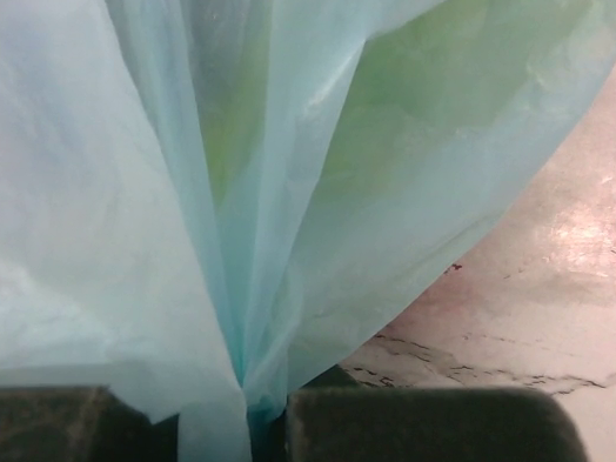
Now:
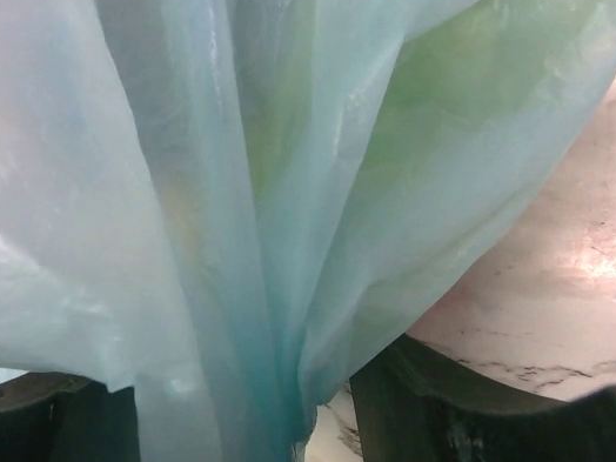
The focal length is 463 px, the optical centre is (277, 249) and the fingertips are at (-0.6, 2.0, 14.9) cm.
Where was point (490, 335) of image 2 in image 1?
[497, 341]
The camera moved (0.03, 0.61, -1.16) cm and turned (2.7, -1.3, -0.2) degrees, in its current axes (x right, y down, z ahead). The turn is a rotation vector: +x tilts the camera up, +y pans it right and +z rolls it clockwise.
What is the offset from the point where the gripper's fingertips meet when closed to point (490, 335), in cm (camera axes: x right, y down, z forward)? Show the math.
In image 1: (497, 341)
Lens distortion: small
Corrected for the turn = (497, 341) rotated by (-2.7, 1.3, 0.2) degrees = (512, 366)
Shift in y = 366 − 335 = 31 px
Pixels from centre = 366 − 249 = 117 px
Depth = (focal length × move down − pixels from centre × move ahead) ÷ shift = (463 × 0.61 − 117 × (-1.16)) ÷ 31 = (282.43 − (-135.72)) ÷ 31 = 418.15 ÷ 31 = 13.5 cm
Right of the camera = (x − centre x) × depth ÷ focal length = (490 − 277) × 13.5 ÷ 463 = 6.2 cm
Down from the camera = (y − centre y) × depth ÷ focal length = (335 − 249) × 13.5 ÷ 463 = 2.5 cm
From the fingertips = (right, down, depth) − fingertips = (6.2, 2.5, 13.5) − (-0.6, 2.0, 14.9) = (6.8, 0.5, -1.4) cm
Between the fingers? no
